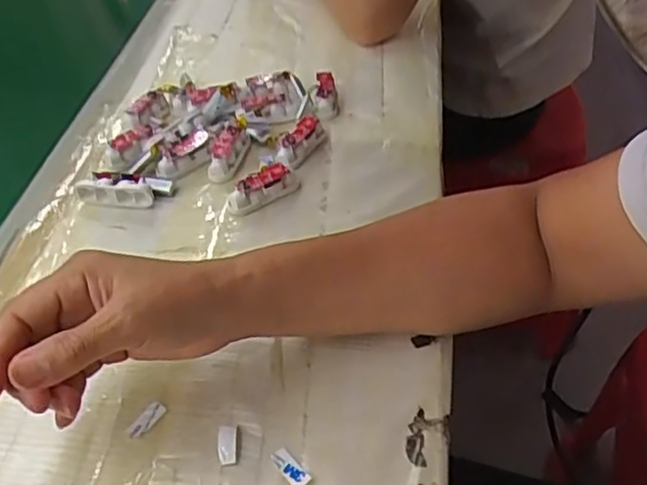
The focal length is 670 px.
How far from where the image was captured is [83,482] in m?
0.368

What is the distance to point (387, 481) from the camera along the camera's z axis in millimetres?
360

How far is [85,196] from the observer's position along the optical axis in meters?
0.529

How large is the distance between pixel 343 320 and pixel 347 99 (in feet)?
0.977

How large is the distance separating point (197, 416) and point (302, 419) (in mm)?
62

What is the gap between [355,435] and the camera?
1.251ft

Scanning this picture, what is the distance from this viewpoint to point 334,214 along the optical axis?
0.521 meters

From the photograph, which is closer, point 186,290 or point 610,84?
point 186,290

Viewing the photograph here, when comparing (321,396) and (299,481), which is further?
(321,396)

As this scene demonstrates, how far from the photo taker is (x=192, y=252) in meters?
0.512

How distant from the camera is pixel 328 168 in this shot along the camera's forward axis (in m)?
0.561

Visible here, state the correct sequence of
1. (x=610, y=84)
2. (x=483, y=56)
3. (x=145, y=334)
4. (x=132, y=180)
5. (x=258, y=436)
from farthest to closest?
(x=610, y=84)
(x=483, y=56)
(x=132, y=180)
(x=258, y=436)
(x=145, y=334)

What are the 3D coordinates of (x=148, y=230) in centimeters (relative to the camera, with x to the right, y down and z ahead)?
(-13.7, -0.9, 52.4)

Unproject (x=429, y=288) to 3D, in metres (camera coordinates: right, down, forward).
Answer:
(0.064, 0.028, 0.403)

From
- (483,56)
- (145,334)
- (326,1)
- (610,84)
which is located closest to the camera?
(145,334)

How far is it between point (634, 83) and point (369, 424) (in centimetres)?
160.4

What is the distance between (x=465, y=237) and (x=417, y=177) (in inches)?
6.12

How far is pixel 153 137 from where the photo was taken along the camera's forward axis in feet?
1.883

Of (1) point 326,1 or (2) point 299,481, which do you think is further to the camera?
(1) point 326,1

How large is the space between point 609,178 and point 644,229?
39 mm

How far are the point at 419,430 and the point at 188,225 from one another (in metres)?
0.254

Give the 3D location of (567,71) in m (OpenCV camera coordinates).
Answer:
(0.356, -0.249, 0.976)

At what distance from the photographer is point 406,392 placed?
400mm
